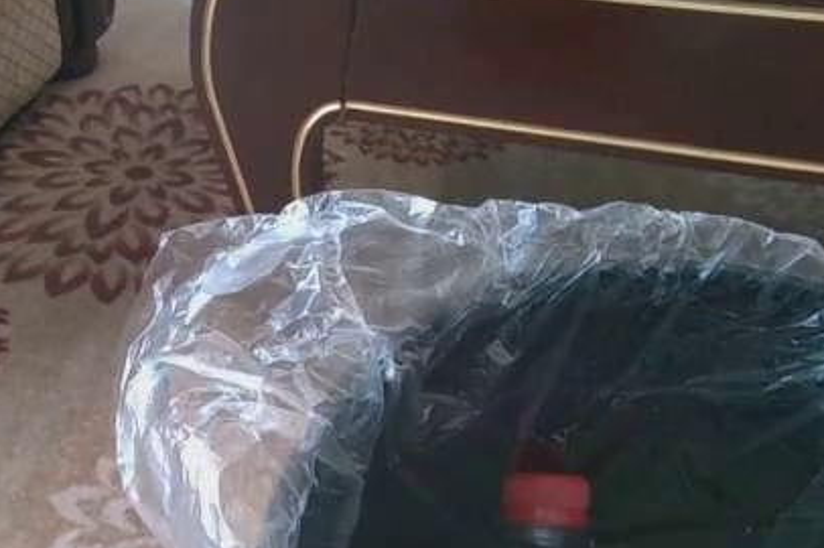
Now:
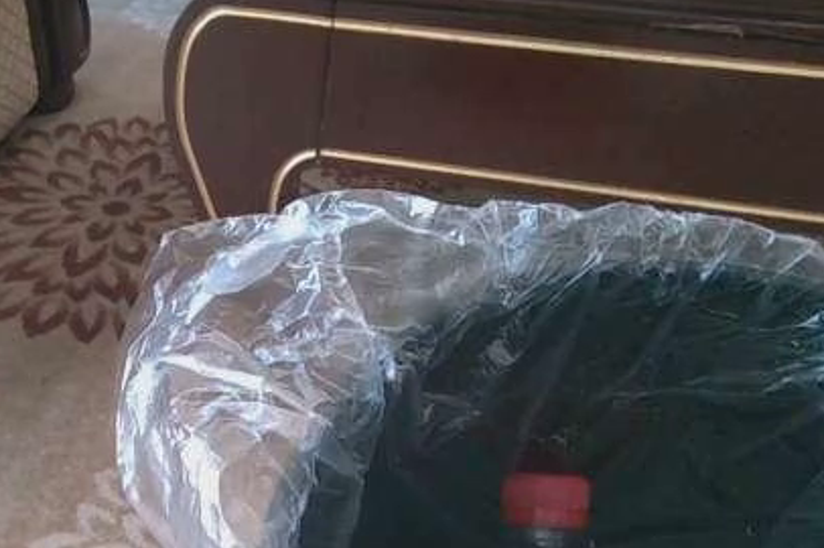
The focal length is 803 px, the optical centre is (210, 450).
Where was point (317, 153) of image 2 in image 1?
[342, 105]
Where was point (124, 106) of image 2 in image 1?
[147, 73]
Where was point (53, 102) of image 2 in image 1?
[77, 68]
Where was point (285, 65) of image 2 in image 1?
[311, 15]
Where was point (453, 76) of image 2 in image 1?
[480, 25]
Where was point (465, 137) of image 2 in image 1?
[491, 88]
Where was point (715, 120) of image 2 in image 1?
[746, 70]
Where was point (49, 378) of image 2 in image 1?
[71, 337]
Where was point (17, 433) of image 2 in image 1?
[38, 389]
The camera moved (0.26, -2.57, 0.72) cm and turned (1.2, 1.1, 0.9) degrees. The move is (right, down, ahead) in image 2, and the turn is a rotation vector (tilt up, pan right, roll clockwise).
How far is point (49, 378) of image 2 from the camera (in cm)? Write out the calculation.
In image 1: (71, 337)
Lens distortion: small
Corrected for the turn = (71, 337) rotated by (-1.2, -1.1, -0.9) degrees = (54, 356)
Shift in y = 356 - 378 = -22 px
Pixels from centre = 356 - 450 = -94 px
Depth = (focal length * move down - pixels from centre * move ahead) / shift = (803 * (-2.57) - (-94) * 0.72) / (-22) = (-2063.71 - (-67.68)) / (-22) = -1996.03 / (-22) = 90.7 cm
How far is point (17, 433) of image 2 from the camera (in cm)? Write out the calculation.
In image 1: (38, 389)
Lens distortion: small
Corrected for the turn = (38, 389) rotated by (-1.2, -1.1, -0.9) degrees = (21, 409)
Shift in y = 409 - 433 = -24 px
Pixels from centre = 409 - 450 = -41 px
Depth = (focal length * move down - pixels from centre * move ahead) / shift = (803 * (-2.57) - (-41) * 0.72) / (-24) = (-2063.71 - (-29.52)) / (-24) = -2034.19 / (-24) = 84.8 cm
